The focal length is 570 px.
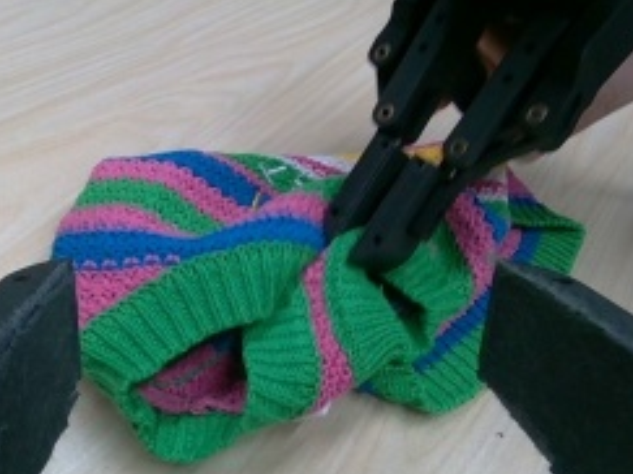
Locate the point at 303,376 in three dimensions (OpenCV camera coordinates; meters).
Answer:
(-0.004, 0.039, 0.159)

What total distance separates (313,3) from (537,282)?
39.0 centimetres

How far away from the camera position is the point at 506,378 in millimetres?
83

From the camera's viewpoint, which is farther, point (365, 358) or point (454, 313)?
point (454, 313)

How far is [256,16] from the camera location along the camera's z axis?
1.274 ft

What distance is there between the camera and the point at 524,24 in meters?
0.192

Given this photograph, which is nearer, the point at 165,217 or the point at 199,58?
the point at 165,217

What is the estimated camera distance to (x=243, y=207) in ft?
0.691

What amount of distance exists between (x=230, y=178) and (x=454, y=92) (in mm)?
85

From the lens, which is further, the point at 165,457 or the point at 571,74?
the point at 571,74

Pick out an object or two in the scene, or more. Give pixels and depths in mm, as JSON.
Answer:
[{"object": "striped garment", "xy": [293, 298], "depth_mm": 173}]

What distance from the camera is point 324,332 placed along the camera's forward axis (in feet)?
0.554

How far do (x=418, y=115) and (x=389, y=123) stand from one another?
0.012 metres

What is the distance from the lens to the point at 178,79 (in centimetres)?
30.7

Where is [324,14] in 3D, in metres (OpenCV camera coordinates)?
(0.004, -0.159, 0.416)

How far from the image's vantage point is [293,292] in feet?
0.571

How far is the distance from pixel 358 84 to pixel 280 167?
14.5cm

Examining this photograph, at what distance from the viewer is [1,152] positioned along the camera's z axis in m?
0.229
